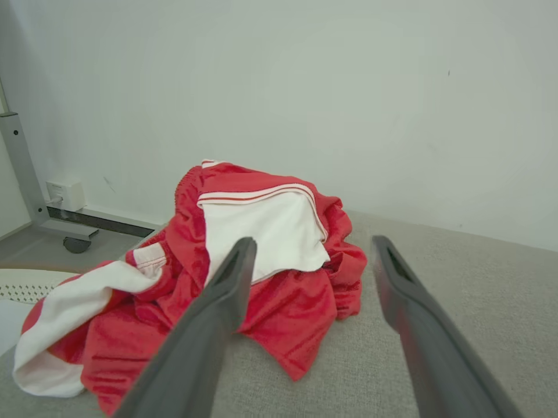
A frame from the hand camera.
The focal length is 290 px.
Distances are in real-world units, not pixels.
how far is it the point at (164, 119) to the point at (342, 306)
64.6 centimeters.
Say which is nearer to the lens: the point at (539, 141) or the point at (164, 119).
The point at (539, 141).
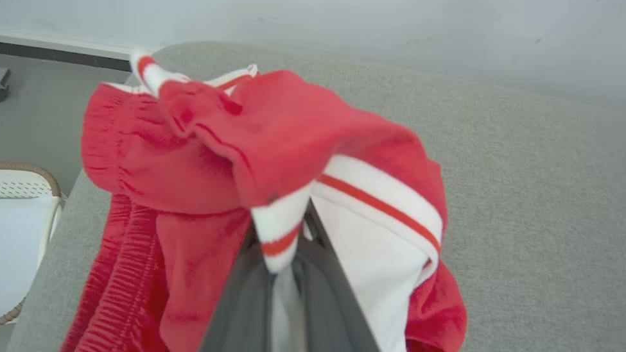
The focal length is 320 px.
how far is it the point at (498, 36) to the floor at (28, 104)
89.8 centimeters.
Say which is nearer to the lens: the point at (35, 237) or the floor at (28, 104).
The point at (35, 237).
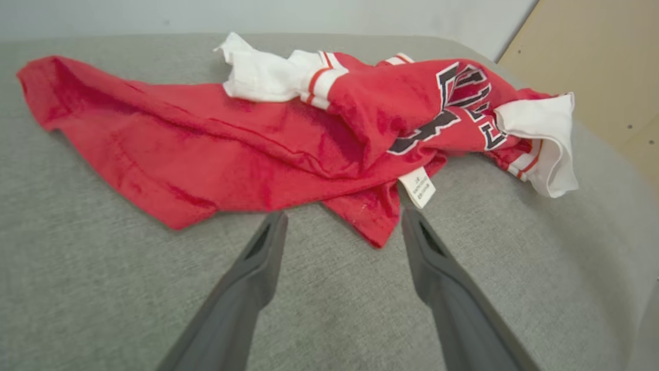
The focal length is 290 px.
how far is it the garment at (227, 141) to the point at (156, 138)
3.7 centimeters.
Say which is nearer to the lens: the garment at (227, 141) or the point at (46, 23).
The garment at (227, 141).
